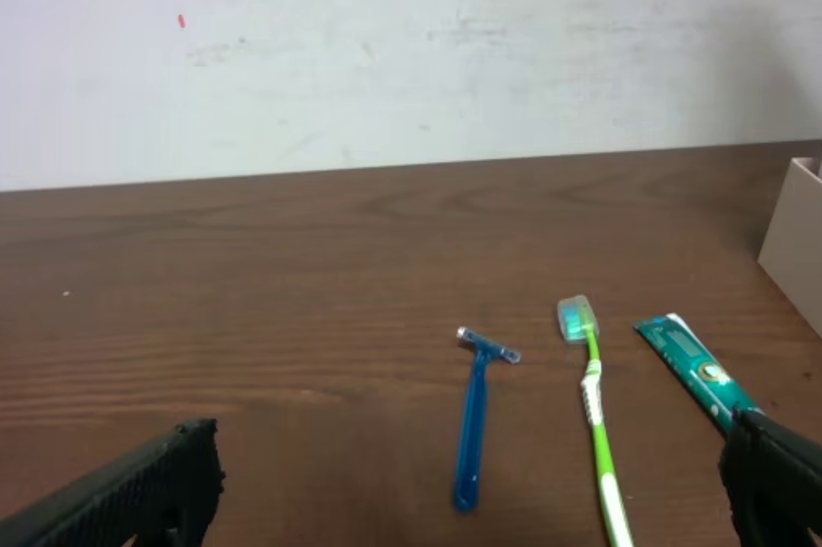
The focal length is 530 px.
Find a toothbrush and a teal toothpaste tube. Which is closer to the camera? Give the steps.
Toothbrush: at (577, 320), depth ~ 35.9 cm
Teal toothpaste tube: at (718, 393), depth ~ 29.7 cm
Comparison: 29.7 < 35.9
Answer: teal toothpaste tube
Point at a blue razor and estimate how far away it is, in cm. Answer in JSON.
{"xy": [491, 351], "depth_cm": 34.9}
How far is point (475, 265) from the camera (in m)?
0.44
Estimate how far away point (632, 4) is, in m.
0.54
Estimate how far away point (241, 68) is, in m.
0.54
